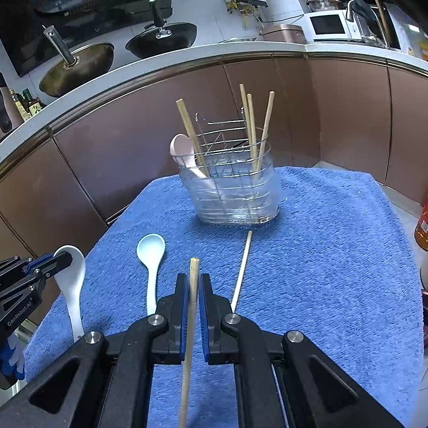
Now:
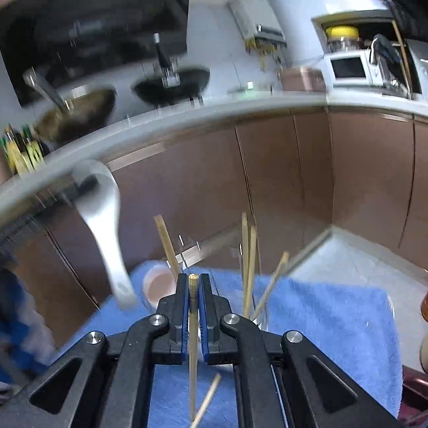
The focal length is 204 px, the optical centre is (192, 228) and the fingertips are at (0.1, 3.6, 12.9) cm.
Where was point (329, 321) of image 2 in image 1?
[324, 188]
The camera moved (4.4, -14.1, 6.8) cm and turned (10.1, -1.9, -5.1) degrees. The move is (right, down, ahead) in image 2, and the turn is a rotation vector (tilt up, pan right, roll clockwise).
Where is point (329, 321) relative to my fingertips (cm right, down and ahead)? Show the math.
Match in image 1: (324, 188)
Lens distortion: too large to triangulate
Estimated depth ≈ 24.2 cm
Right of the camera ≈ 21.5 cm
Down from the camera ≈ 14.5 cm
From the fingertips = (right, down, depth) − fingertips = (21.5, 14.5, 24.2) − (0.1, 3.6, 12.9) = (21.4, 10.9, 11.3) cm
Is that point where the fingertips would close? no
